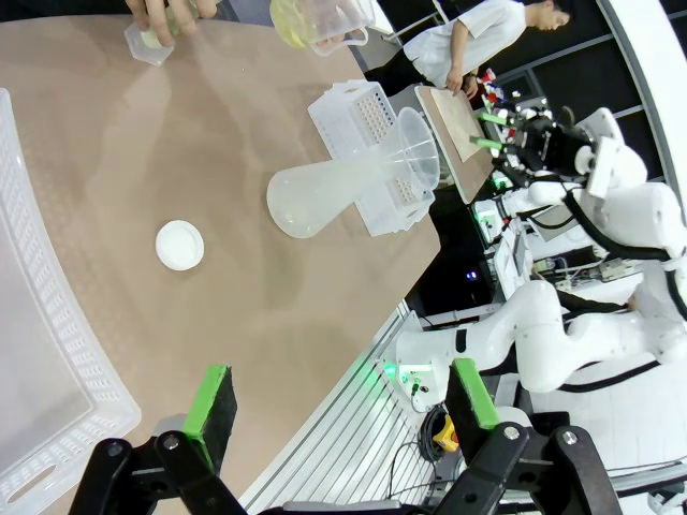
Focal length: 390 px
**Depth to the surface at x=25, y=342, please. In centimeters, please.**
24.0 cm

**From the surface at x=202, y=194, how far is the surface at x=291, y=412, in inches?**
11.3 in

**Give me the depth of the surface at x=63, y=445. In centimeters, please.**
22.0 cm

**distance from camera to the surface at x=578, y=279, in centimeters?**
456.5 cm

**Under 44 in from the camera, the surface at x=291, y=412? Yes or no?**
Yes

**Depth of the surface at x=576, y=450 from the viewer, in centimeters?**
8.2 cm

